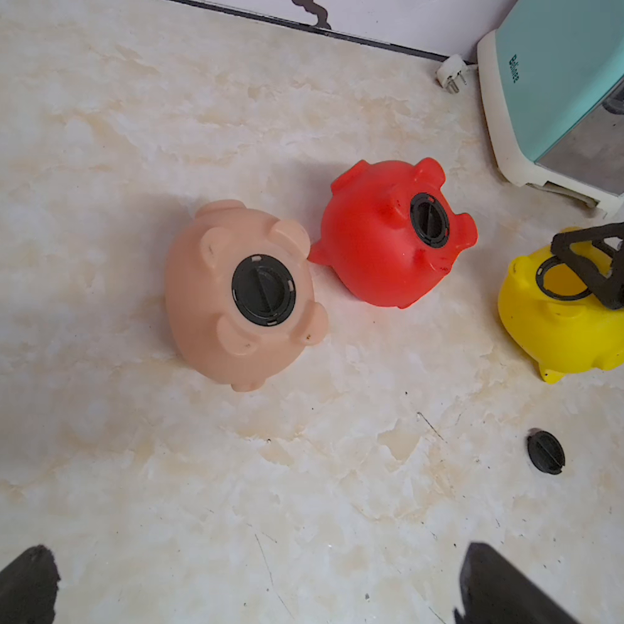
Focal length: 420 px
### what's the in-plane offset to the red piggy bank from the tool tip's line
It needs 4.1 in right and 0.2 in up.

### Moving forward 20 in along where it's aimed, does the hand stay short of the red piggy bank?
no

